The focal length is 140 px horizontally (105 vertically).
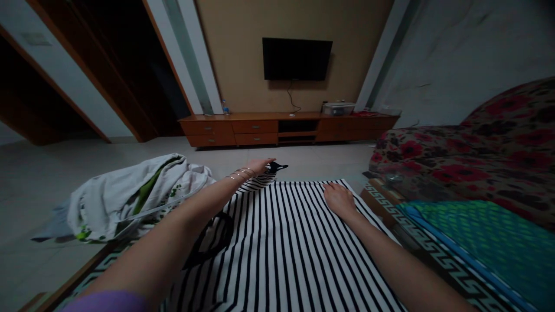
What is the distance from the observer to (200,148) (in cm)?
183.1

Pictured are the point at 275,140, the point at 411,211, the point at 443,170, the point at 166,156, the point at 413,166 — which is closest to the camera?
the point at 411,211

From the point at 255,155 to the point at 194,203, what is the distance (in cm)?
161.3

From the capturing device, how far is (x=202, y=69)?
1398mm

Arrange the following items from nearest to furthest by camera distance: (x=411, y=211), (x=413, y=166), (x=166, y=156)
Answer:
(x=411, y=211) < (x=166, y=156) < (x=413, y=166)

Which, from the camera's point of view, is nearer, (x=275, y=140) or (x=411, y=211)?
(x=411, y=211)

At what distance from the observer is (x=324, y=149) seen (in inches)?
75.43

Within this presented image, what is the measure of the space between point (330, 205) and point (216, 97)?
1.857 meters

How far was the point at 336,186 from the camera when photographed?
0.440 meters

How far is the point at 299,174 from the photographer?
6.000 feet

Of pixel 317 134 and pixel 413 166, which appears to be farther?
pixel 317 134

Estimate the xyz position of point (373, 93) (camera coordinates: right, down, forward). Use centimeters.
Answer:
(124.2, -117.6, 178.0)

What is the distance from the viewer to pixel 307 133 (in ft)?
5.466

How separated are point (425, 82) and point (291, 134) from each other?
4.886ft

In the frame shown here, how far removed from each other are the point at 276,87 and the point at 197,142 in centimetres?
132.5

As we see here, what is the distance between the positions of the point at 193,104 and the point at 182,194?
1.754 metres

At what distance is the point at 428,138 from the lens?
2.615 feet

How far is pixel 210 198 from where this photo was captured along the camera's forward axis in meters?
0.268

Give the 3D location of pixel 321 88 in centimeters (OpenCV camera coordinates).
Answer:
(54.9, -124.4, 175.9)

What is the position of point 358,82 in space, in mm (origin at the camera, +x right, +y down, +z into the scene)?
(1035, -1364, 1782)

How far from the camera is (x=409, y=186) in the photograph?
81.4 cm

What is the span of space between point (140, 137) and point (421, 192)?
10.522 feet

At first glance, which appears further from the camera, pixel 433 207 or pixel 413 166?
pixel 413 166
